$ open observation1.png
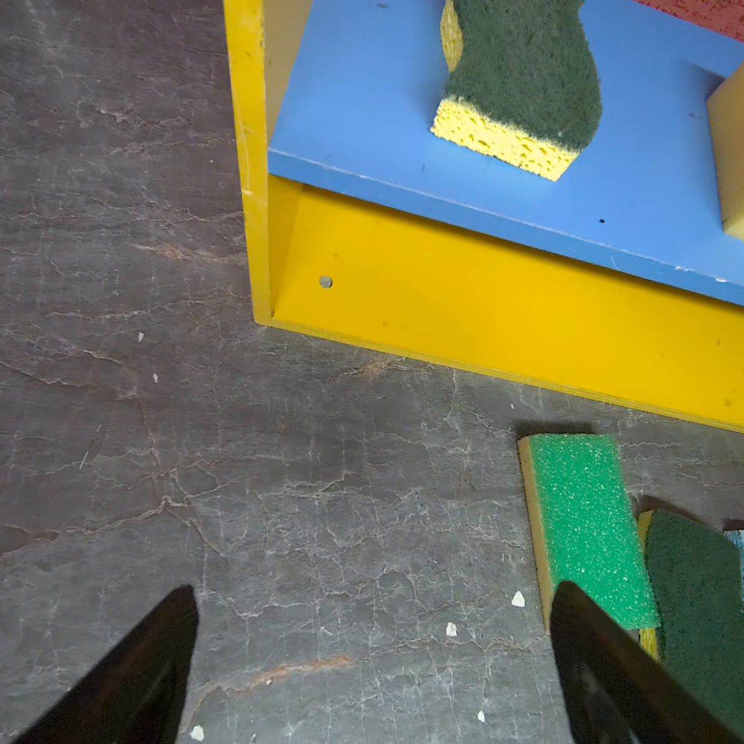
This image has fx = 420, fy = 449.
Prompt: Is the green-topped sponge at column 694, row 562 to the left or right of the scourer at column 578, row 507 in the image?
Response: right

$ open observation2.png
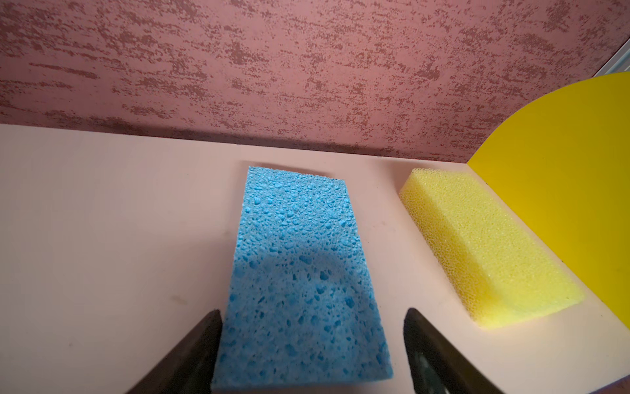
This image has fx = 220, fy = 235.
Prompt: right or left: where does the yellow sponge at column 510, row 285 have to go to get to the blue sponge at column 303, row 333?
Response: left

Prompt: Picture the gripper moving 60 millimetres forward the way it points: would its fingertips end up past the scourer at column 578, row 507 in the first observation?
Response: No.

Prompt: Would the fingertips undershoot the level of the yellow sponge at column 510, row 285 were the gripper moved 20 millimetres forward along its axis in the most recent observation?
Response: Yes.

